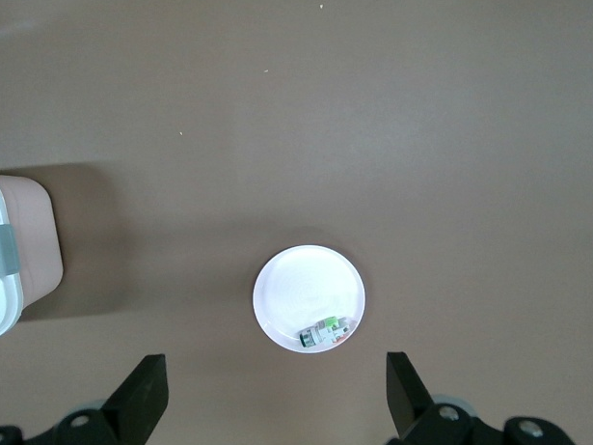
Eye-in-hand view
> Compute the depth of point (483, 360) in camera coordinates. Report lengths in centimetres.
63.8
> Guess how far point (394, 188) is from the lens. Report lengths in centimetres.
60.3
> How far is point (394, 188) to point (483, 360) (centimetres)?
33.9
> the camera and point (262, 316) more than 100 cm apart? Answer yes or no.
no
> Could you estimate how far point (234, 266) is from the camera (centimetres)?
62.6
> How far away from the viewer does point (420, 165) sit (centimetres)?
59.8
> How far does the camera sit from point (83, 292) (centimetres)?
63.8
